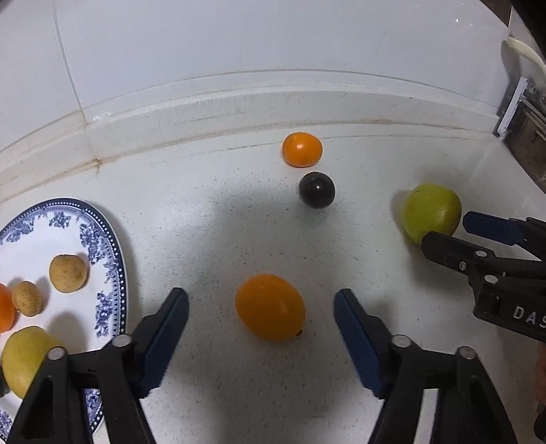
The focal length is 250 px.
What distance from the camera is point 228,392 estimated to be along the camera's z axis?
10.5 centimetres

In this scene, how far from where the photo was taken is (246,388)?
10.8 cm

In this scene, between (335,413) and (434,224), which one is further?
(434,224)

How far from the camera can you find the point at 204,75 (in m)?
0.201

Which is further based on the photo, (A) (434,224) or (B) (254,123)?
(B) (254,123)

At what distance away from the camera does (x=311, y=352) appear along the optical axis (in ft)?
0.401

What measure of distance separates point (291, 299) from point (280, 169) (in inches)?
5.02

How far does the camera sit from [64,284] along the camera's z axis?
0.369 feet

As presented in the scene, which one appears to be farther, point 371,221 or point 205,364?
point 371,221

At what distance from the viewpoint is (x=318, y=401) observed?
10.4cm

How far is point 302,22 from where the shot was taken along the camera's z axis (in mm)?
181

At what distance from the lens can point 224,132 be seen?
0.793 feet

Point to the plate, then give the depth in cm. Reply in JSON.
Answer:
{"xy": [102, 235], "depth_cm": 14.4}

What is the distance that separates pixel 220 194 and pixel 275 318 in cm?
11.4

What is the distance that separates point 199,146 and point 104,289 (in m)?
0.162

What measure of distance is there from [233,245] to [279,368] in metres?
0.084

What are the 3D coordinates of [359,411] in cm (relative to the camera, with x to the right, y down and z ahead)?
(4.8, 10.2, 10.0)

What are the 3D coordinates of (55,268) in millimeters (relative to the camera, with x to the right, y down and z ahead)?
(-139, 29, 111)
